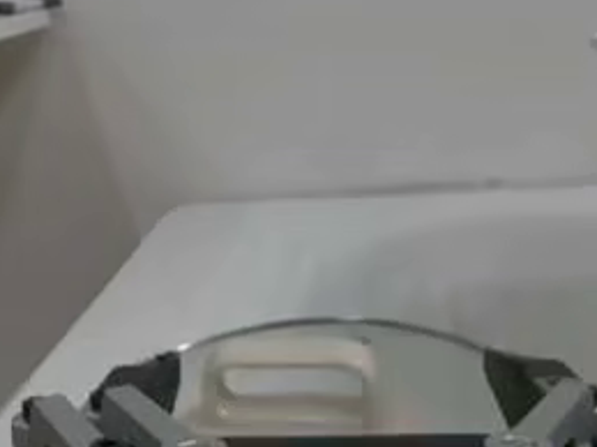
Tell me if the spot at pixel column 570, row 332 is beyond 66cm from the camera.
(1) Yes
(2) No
(2)

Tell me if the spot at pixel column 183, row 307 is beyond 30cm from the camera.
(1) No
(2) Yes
(2)

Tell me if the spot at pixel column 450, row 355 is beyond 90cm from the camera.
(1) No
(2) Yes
(1)

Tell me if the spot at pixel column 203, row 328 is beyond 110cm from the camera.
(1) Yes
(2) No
(2)

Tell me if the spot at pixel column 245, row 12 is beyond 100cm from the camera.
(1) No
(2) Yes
(1)

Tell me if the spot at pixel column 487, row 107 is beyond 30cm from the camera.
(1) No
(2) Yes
(2)

